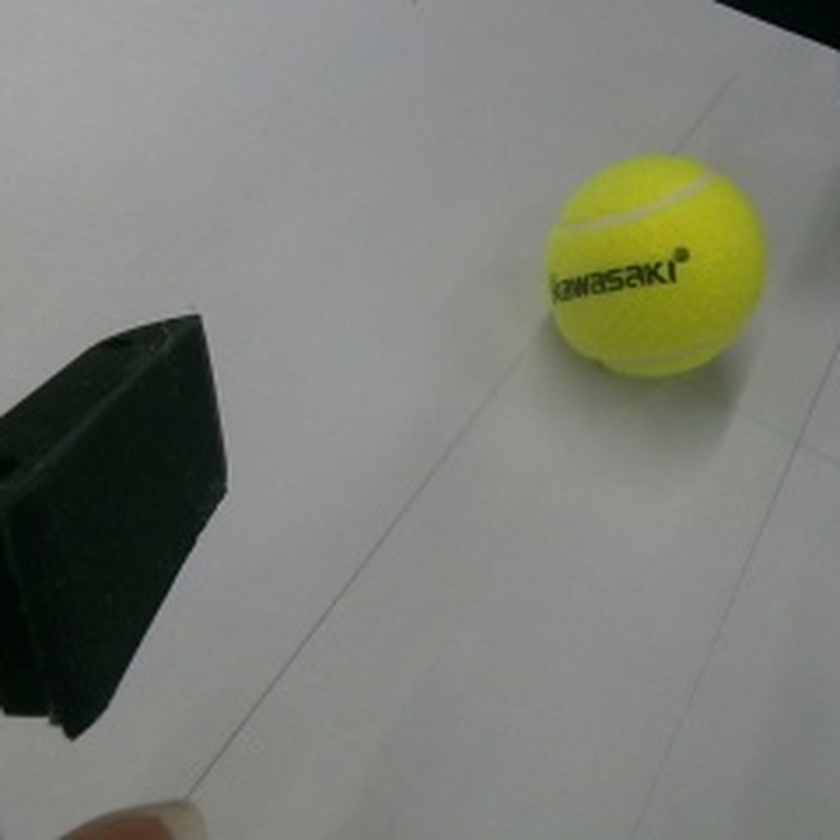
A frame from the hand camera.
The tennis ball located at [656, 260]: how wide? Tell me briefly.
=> About 2.4 in across.
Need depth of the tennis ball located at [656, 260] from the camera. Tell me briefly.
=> The depth is 8.1 in.
